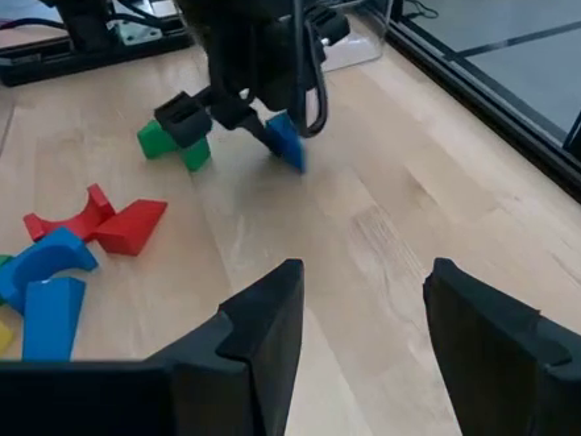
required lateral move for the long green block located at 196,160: Left.
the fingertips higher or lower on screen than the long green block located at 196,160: Lower.
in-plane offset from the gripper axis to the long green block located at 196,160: Left 138 millimeters, down 52 millimeters.
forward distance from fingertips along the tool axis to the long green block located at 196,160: 300 millimeters.
